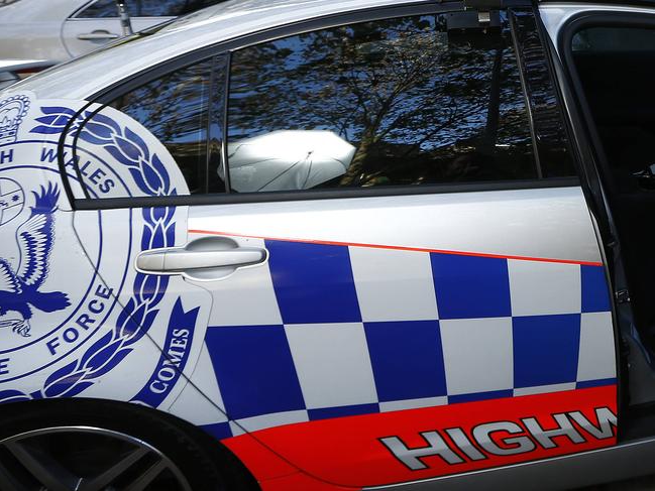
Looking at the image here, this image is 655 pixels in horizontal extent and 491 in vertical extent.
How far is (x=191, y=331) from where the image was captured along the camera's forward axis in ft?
5.02

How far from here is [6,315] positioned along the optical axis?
4.99ft

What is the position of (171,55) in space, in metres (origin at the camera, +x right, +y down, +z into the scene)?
(-0.32, -0.38, 1.66)

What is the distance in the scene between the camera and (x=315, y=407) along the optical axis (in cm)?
159

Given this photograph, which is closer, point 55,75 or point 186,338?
point 186,338

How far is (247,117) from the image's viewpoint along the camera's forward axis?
1.64m

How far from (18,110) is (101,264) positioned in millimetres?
412

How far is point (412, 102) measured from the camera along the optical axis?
1692 millimetres

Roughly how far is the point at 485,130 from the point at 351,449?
2.28 ft

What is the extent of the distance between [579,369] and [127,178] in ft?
3.17

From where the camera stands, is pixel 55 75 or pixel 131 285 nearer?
pixel 131 285

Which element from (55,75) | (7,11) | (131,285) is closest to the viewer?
(131,285)

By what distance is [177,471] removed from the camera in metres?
1.68

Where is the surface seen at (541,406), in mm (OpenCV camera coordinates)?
(433, 327, 1670)

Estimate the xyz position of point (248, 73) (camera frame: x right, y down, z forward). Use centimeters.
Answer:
(-16, -35, 167)

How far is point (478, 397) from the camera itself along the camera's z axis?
1.64 metres

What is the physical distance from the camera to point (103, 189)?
1.57 metres

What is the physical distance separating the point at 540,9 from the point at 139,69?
85 cm

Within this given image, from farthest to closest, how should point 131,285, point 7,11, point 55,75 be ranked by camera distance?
point 7,11 > point 55,75 > point 131,285

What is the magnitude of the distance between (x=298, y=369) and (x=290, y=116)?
50 centimetres

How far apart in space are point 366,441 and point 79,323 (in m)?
0.60

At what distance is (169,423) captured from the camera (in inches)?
63.2

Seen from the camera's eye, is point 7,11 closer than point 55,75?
No
